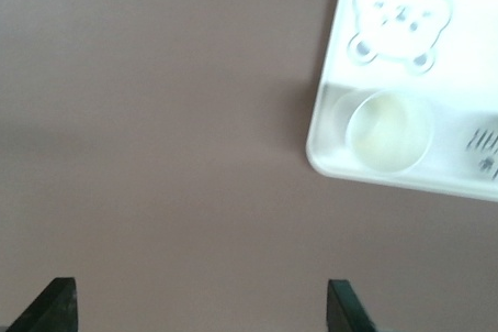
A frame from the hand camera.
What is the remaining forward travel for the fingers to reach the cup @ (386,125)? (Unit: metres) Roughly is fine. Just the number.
0.28
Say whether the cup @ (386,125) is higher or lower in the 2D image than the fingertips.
higher
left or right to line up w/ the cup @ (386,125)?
right
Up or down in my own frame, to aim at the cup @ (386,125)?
up
